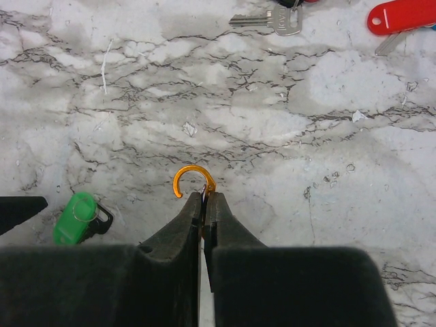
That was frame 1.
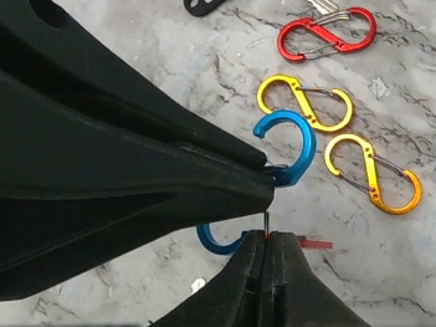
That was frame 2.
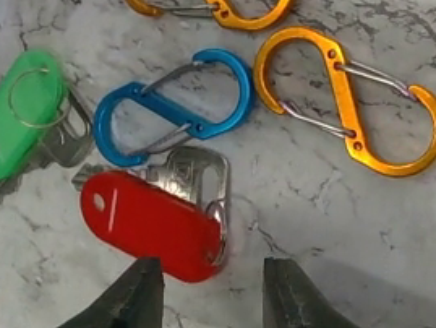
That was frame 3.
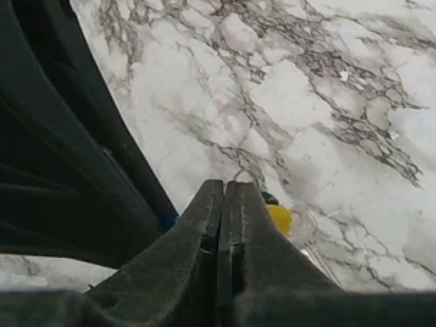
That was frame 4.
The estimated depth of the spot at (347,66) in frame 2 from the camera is 0.241m.
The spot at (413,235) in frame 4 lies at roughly 0.312m from the camera.
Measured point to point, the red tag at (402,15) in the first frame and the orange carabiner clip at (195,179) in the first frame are 0.185m apart.
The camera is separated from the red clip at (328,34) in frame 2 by 0.242m.
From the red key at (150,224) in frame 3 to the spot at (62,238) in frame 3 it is 0.036m.
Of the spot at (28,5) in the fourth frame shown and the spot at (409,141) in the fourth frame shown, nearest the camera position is the spot at (28,5) in the fourth frame shown.
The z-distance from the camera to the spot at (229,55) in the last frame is 0.393m.
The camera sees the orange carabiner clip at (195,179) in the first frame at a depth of 0.202m.
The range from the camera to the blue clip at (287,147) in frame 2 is 0.248m.
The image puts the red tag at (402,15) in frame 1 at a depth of 0.183m.
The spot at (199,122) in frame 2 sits 0.126m from the camera.
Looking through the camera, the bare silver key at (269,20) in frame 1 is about 0.196m away.
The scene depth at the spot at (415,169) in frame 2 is 0.220m.
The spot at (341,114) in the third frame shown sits 0.158m from the camera.
